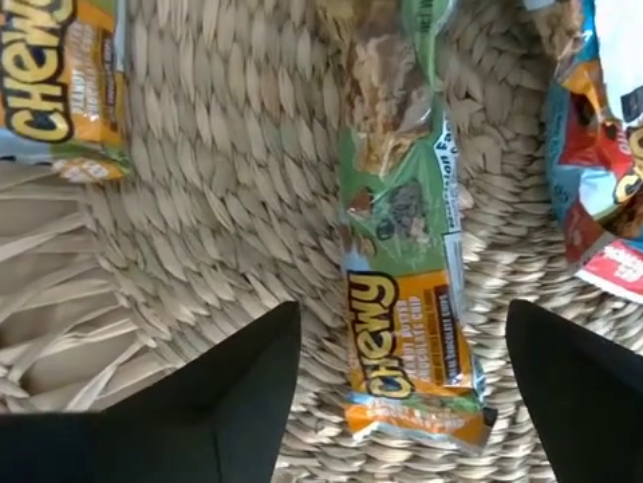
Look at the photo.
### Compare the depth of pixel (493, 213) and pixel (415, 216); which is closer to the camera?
Pixel (415, 216)

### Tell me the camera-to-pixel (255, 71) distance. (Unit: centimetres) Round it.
12 cm

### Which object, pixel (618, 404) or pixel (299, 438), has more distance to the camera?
Pixel (299, 438)

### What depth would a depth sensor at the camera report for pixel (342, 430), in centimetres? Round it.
13 cm

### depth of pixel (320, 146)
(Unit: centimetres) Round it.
12 cm

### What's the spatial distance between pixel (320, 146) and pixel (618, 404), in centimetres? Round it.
9 cm

